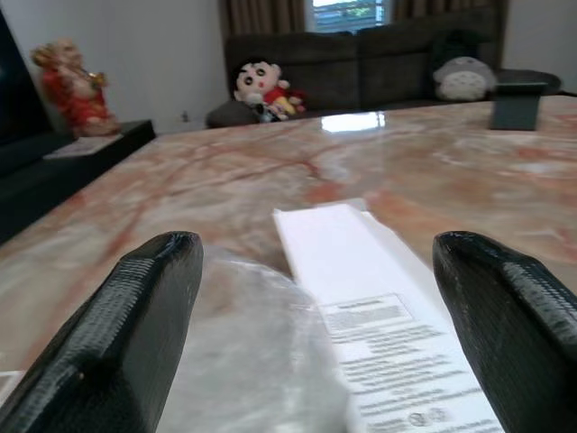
Tell me if point x=293, y=313 is farther away than point x=393, y=327.

No

Tell me if point x=248, y=212 is farther away than point x=487, y=382.

Yes

Tell me if point x=178, y=345 is farther away than point x=527, y=191.

No

